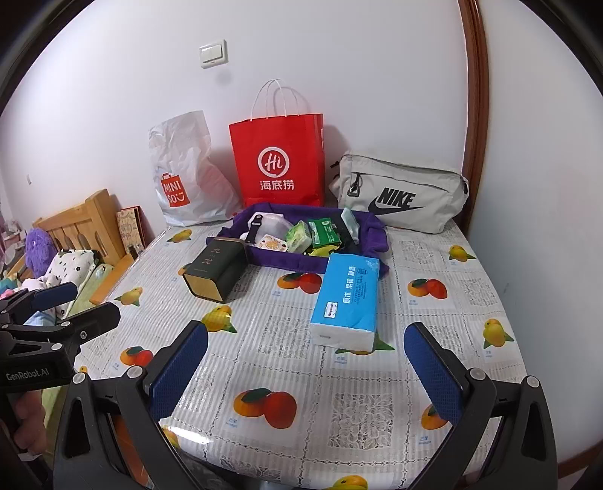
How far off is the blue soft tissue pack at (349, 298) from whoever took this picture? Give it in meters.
0.322 meters
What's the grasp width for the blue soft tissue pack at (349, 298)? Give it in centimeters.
8.7 centimeters
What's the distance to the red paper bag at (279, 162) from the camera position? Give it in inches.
22.2 inches
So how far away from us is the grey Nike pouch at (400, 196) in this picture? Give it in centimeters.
53.0 centimeters
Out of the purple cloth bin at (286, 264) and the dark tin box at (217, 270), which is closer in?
the dark tin box
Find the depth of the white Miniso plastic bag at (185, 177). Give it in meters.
0.520 meters
